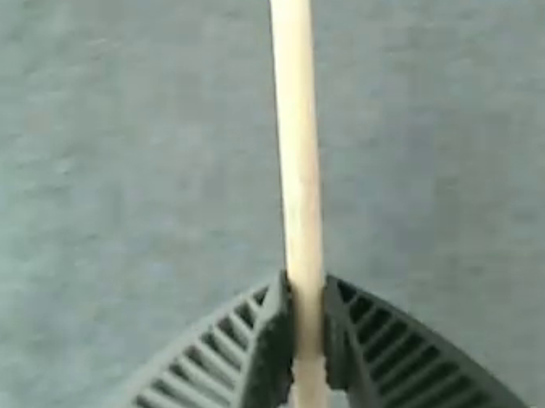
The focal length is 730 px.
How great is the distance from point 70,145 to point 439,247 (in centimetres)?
18.7

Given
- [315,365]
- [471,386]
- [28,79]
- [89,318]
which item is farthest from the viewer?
[28,79]

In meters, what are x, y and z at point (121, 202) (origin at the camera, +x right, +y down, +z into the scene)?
(-0.071, -0.001, 0.357)

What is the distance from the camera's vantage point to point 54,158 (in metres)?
0.364

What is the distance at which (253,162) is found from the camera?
14.42 inches

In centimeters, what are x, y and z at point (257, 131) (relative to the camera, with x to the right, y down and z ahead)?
(-0.8, -3.7, 37.2)

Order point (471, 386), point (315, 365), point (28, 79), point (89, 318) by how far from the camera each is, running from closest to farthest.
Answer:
1. point (471, 386)
2. point (315, 365)
3. point (89, 318)
4. point (28, 79)

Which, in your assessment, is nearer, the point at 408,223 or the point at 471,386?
the point at 471,386

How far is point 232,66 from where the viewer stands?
1.260ft

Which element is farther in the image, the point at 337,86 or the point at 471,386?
the point at 337,86

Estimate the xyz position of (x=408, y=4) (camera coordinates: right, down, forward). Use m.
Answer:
(0.076, -0.113, 0.400)

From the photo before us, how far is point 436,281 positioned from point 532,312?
50mm

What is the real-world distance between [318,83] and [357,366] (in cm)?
28.7

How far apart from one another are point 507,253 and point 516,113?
0.262 ft

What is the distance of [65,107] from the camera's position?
1.224ft

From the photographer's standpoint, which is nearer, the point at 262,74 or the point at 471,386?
the point at 471,386

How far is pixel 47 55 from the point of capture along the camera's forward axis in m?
0.382

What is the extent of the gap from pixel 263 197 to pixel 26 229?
109mm

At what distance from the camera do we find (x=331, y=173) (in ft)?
1.200

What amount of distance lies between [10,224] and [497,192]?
236 mm

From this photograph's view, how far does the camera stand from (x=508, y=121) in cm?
37.9

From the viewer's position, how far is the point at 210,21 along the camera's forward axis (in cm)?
39.3

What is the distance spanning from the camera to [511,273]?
35.1cm
